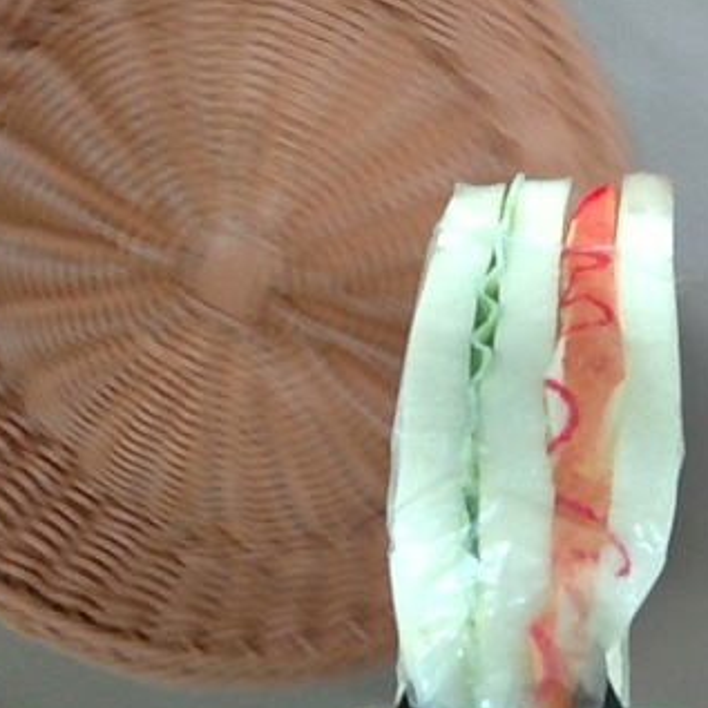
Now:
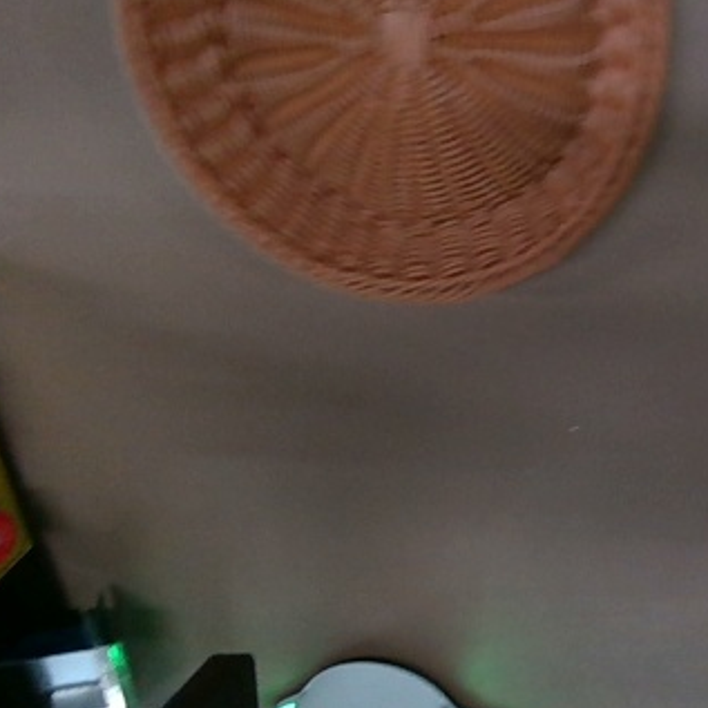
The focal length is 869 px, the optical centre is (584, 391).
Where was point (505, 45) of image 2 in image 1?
[376, 336]
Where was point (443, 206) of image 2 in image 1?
[208, 519]
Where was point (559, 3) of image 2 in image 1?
hidden
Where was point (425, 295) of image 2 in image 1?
[116, 659]
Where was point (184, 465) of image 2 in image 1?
out of view
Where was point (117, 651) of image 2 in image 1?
out of view
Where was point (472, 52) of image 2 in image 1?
[325, 327]
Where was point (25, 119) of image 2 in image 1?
out of view
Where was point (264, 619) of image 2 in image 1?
out of view
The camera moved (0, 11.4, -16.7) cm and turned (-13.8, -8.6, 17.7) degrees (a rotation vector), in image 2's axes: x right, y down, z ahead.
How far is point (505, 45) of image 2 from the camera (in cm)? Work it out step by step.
Same point in image 1: (376, 336)
Lens distortion: small
Without the rotation = (376, 336) rotated by (13.8, 8.6, -17.7) degrees = (464, 174)
Parallax in y = 174 - 45 = 129 px
Pixels from centre = 174 - 391 = -217 px
Depth = (focal length · move down - pixels from centre · move ahead) / parallax = (869 · 11.4 - (-217) · (-16.7)) / 129 = (9906.6 - 3623.9) / 129 = 6282.7 / 129 = 48.7 cm
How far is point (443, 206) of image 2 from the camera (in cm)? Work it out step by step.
Same point in image 1: (208, 519)
Lens distortion: small
Without the rotation = (208, 519) rotated by (13.8, 8.6, -17.7) degrees = (380, 392)
Parallax in y = 392 - 206 = 186 px
Pixels from centre = 392 - 391 = 1 px
Depth = (focal length · move down - pixels from centre · move ahead) / parallax = (869 · 11.4 - 1 · (-16.7)) / 186 = (9906.6 - (-16.7)) / 186 = 9923.3 / 186 = 53.4 cm
